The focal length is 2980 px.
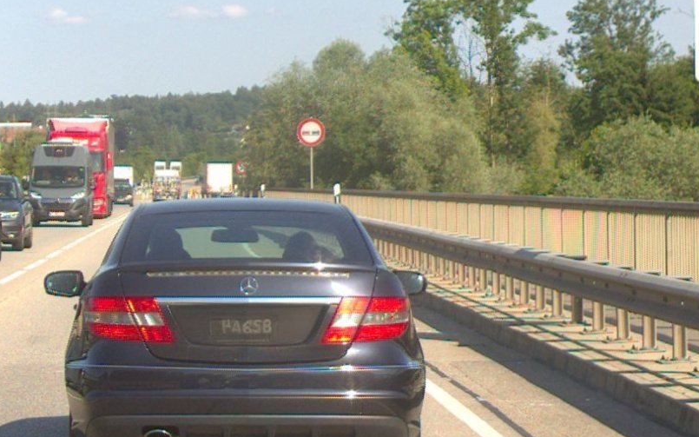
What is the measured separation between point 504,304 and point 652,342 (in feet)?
28.8

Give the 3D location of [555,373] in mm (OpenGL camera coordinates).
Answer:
(1619, -1210, -23583)

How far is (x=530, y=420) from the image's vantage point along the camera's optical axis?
1892cm

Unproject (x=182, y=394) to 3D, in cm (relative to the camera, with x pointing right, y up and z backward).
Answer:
(-73, -76, -1294)

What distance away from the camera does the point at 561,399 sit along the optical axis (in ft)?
68.0

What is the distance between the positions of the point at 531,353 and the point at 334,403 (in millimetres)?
13340

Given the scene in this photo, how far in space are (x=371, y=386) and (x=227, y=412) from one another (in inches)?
25.3

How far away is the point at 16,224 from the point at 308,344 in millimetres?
38883

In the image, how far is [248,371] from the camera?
12968 mm

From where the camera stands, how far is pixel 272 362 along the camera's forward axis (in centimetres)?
1301

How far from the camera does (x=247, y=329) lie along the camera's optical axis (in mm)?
12929

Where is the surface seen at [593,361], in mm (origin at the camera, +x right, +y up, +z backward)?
(1859, -1086, -22822)

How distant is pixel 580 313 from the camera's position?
2775 centimetres

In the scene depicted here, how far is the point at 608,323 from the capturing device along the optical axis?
86.9 ft

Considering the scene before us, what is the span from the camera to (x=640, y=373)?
21350mm

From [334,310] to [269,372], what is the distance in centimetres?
40

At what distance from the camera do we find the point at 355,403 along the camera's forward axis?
1297 centimetres
